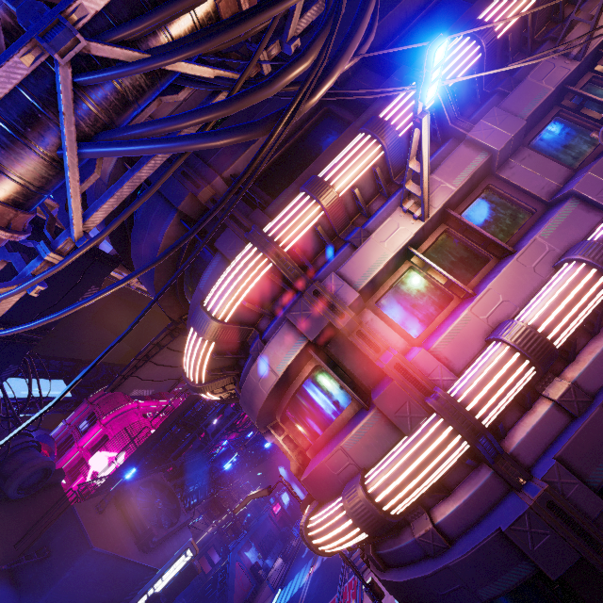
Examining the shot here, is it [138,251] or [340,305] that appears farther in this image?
[138,251]

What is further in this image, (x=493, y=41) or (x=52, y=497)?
(x=52, y=497)

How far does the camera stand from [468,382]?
479cm

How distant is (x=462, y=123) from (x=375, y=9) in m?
3.36

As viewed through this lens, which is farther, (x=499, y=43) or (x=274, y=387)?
(x=499, y=43)

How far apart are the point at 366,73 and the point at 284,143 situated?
2.94 m

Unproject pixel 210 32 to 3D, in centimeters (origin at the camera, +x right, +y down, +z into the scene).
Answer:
(-119, -352, 394)

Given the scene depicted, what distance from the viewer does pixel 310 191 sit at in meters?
6.24

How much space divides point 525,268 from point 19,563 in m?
26.2

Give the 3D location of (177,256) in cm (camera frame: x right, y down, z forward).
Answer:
(-342, -123, 831)

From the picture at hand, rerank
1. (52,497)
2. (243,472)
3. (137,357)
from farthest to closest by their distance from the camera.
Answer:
(243,472)
(52,497)
(137,357)

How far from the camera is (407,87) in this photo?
4.26 metres

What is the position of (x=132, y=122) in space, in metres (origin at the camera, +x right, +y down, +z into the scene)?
(-3.10, -3.29, 5.52)

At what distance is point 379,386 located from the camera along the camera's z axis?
5484 millimetres

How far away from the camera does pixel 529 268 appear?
18.1 ft

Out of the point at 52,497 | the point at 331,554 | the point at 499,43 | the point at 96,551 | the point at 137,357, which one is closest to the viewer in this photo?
the point at 331,554

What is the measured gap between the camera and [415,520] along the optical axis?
548 cm

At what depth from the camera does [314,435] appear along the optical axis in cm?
711

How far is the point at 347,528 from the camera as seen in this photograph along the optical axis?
206 inches

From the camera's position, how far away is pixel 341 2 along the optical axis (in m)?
3.72

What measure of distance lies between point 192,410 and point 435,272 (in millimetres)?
33908

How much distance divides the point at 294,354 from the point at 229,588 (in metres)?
38.1

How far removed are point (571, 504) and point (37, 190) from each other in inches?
351
